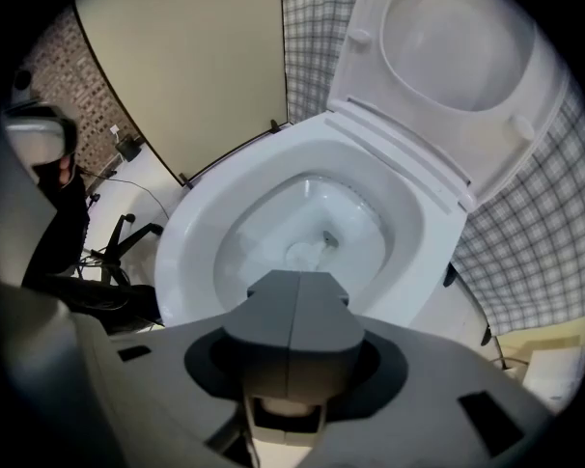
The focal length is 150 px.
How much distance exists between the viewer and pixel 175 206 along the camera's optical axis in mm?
730

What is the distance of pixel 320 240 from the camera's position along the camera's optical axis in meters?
0.47

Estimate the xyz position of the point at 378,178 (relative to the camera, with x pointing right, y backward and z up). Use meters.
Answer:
(0.167, -0.248, 0.107)

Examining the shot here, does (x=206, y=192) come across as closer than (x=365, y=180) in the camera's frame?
Yes

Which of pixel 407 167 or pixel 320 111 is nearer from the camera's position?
pixel 407 167

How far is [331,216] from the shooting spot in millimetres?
396

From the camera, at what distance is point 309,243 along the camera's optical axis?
444 millimetres

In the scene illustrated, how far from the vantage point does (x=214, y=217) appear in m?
0.21

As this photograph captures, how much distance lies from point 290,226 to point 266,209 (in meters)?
0.08

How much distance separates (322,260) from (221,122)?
0.91m

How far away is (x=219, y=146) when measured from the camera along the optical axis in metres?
0.77

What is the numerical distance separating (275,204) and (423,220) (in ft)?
0.99

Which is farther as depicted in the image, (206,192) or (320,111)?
(320,111)

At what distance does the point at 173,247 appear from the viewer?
163mm

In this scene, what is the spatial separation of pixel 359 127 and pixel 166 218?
994mm

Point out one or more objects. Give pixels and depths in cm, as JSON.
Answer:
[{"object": "bowl", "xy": [191, 252], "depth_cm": 17.7}]

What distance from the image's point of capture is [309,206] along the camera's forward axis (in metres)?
0.38

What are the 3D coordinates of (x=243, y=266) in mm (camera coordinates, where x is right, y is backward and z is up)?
(-113, -325, -76)
